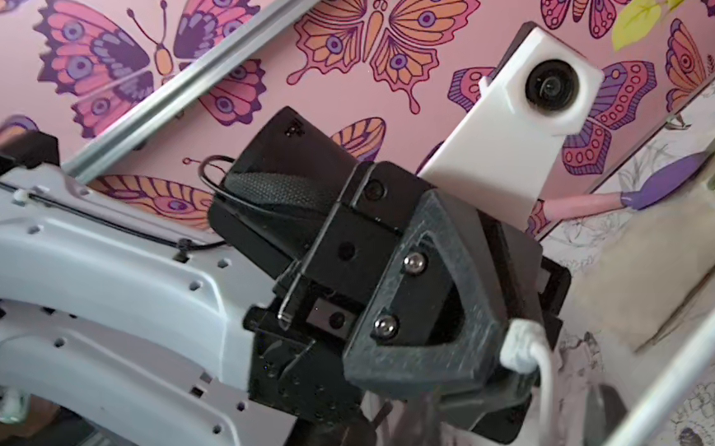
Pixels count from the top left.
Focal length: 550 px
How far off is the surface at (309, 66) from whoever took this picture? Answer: 69.0 cm.
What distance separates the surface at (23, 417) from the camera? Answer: 42.5 cm.
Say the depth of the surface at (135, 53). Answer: 69.3 cm.
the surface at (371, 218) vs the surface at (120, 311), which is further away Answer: The surface at (120, 311).
